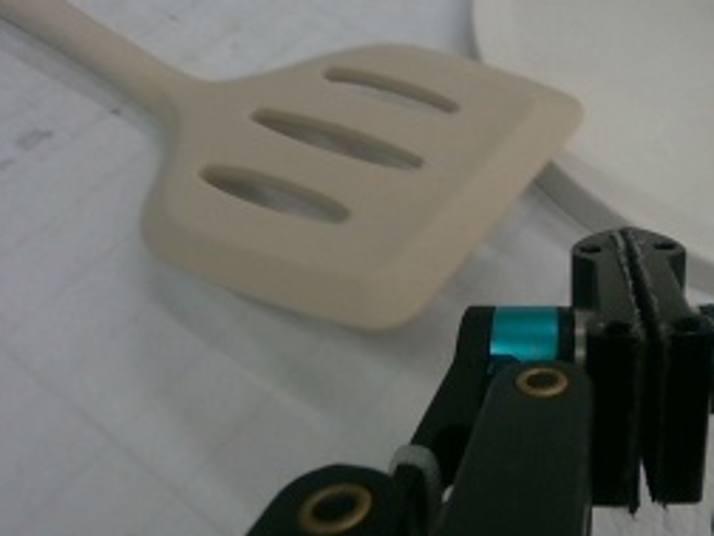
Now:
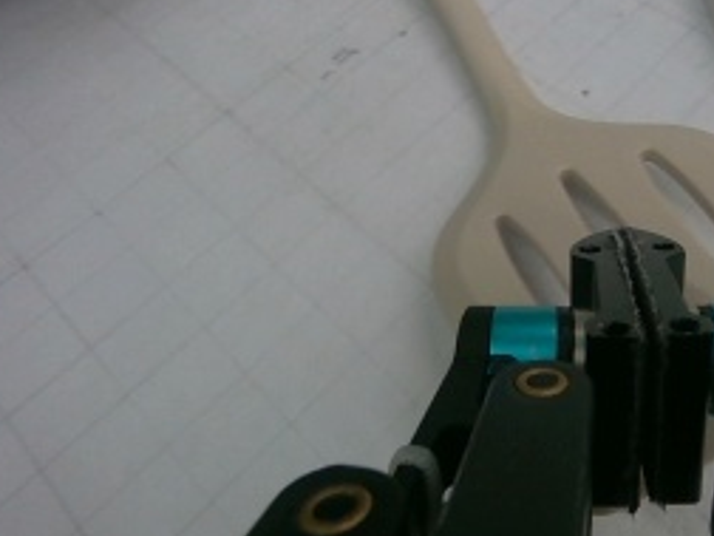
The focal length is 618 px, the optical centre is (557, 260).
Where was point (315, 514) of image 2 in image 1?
on the gripper
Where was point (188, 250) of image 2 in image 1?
out of view
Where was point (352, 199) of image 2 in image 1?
[19, 327]
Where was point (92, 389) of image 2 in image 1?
out of view
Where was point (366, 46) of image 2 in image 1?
[67, 127]
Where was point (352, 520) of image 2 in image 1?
on the gripper
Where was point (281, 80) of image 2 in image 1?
out of view
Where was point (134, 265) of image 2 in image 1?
out of view
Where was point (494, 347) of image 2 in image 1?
on the gripper
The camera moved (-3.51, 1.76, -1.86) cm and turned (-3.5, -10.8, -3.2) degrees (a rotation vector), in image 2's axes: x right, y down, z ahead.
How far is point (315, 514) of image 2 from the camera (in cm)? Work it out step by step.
Match in image 1: it moves with the camera, so can't triangulate
Estimated depth ~ 5.6 cm
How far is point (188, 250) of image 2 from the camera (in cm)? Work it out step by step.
Match in image 1: out of view, so can't triangulate
Estimated depth ~ 17.4 cm
